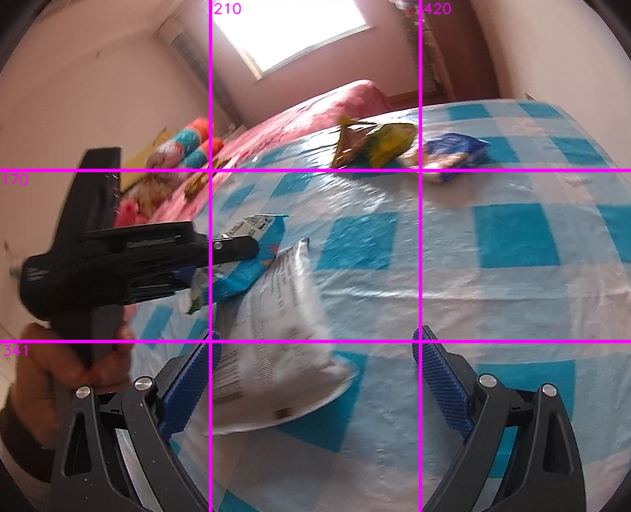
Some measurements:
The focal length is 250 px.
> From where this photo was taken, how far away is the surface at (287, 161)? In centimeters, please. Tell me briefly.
Close to 36.9 cm.
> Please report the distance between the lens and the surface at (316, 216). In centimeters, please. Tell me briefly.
About 22.9 cm.
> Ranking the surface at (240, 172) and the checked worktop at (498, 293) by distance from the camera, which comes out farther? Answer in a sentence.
That would be the surface at (240, 172).
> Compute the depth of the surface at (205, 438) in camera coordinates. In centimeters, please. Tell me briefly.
12.5 cm or so.
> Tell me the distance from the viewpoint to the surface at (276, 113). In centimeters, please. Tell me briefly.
Estimated at 265.4 cm.
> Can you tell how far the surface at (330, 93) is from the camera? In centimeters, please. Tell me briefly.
134.3 cm from the camera.
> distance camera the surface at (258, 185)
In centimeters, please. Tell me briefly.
35.6 cm, roughly.
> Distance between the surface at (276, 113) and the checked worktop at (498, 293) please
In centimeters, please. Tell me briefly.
Roughly 314.8 cm in a straight line.
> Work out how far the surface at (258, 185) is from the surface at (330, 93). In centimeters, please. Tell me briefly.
Roughly 136.8 cm.
